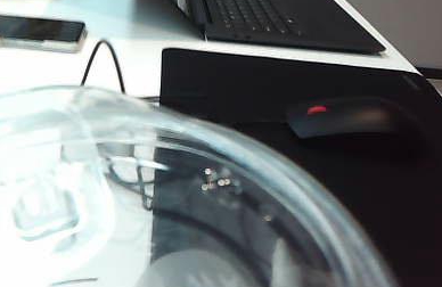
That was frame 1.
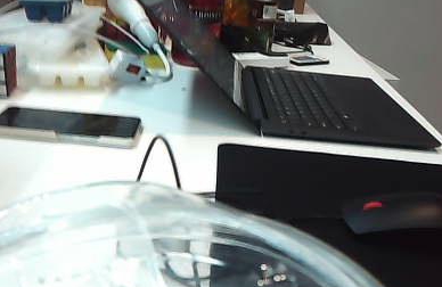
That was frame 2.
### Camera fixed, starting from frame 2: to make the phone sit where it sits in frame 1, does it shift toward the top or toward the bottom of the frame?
toward the top

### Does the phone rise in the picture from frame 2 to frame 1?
yes

